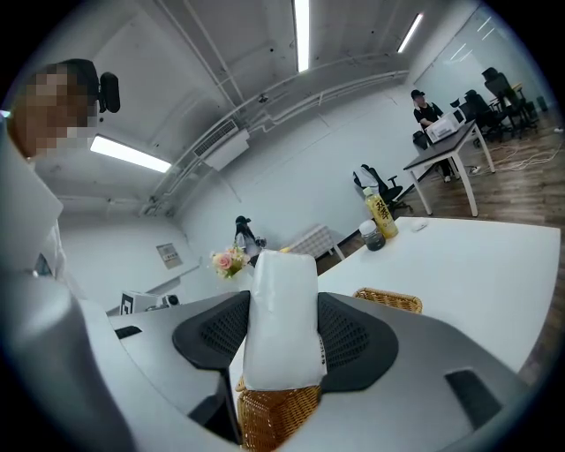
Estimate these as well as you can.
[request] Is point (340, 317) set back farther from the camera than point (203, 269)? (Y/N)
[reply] N
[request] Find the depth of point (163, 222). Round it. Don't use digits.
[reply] two hundred forty-five centimetres
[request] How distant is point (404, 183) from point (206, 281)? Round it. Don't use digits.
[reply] four hundred ninety-nine centimetres
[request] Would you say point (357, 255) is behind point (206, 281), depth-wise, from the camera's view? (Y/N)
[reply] N
